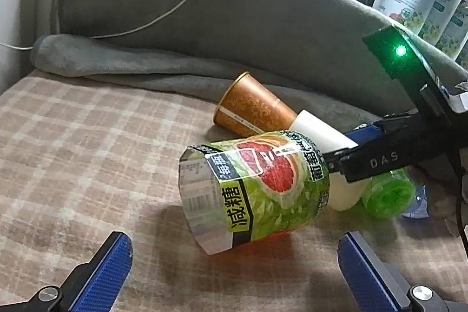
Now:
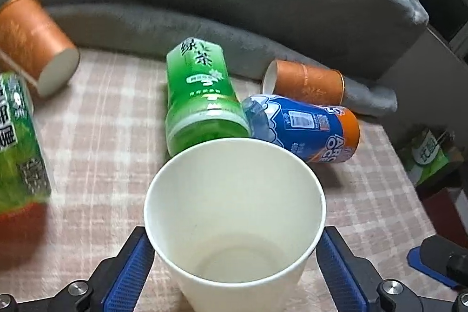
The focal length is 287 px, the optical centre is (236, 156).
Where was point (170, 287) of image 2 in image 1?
hidden
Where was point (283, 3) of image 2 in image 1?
[410, 97]
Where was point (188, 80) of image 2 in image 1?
hidden
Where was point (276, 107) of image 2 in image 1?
hidden
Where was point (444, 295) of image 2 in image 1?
out of view
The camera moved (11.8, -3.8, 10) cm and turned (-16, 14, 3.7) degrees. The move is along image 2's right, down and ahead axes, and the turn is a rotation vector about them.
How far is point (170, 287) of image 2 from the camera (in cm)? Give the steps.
In image 1: hidden, so can't triangulate
Estimated depth ≈ 17.1 cm
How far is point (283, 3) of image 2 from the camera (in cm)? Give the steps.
In image 1: (410, 97)
Lens distortion: too large to triangulate
Estimated depth ≈ 31.8 cm
